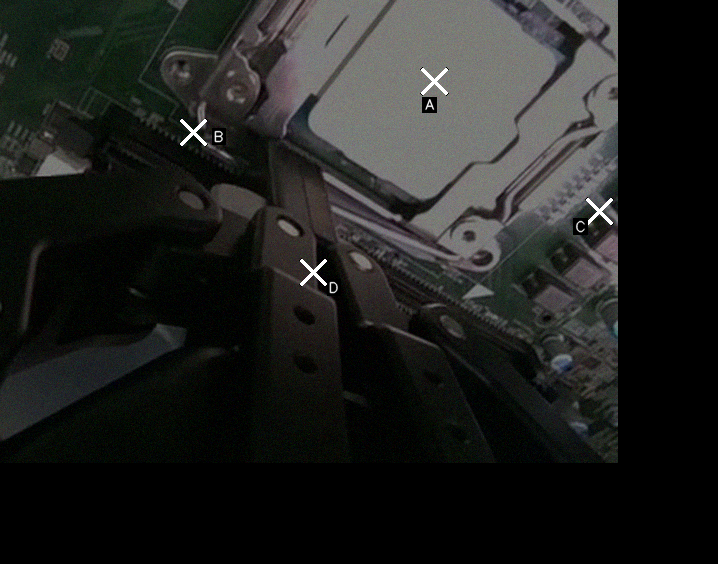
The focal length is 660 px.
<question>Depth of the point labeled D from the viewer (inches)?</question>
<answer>4.4 inches</answer>
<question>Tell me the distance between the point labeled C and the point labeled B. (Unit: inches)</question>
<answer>4.2 inches</answer>
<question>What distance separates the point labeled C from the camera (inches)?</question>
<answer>7.0 inches</answer>
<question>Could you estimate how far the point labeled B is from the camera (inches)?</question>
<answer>6.1 inches</answer>
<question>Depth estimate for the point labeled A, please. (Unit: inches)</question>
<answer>5.7 inches</answer>
